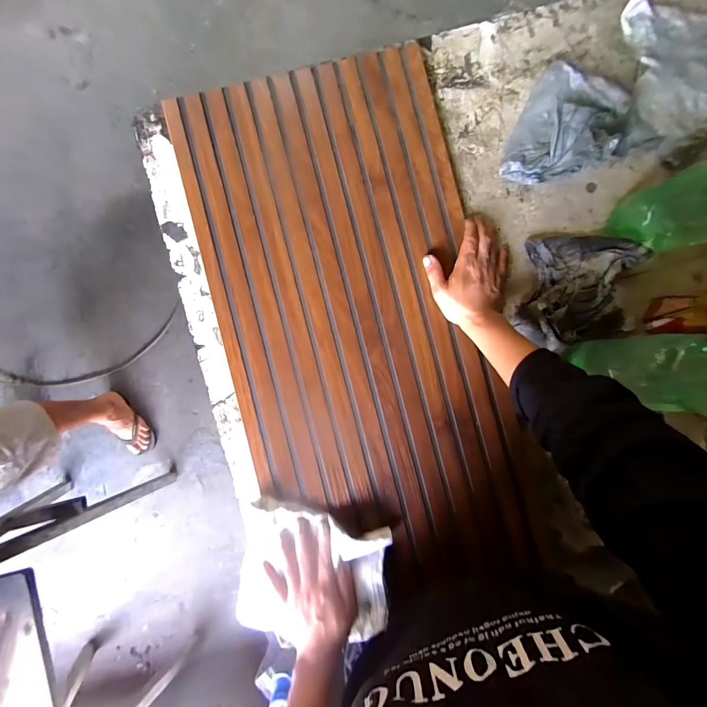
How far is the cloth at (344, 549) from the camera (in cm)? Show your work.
Edges: (237, 593), (386, 592)
True size ≈ 20.0 cm
Size in the image = √((386 - 237)² + (593 - 592)²) = 149 px
Focal length ≈ 310 px
Distance = focal length · true size / size in the image = 310 · 20.0 / 149 = 41.6 cm
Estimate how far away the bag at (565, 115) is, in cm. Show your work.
Edges: (574, 66), (519, 185)
True size ≈ 18.3 cm
Size in the image = √((574 - 519)² + (185 - 66)²) = 131 px
Distance = focal length · true size / size in the image = 310 · 18.3 / 131 = 43.3 cm
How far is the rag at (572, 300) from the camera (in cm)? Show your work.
Edges: (527, 256), (651, 256)
True size ≈ 17.4 cm
Size in the image = 651 - 527 = 124 px
Distance = focal length · true size / size in the image = 310 · 17.4 / 124 = 43.5 cm
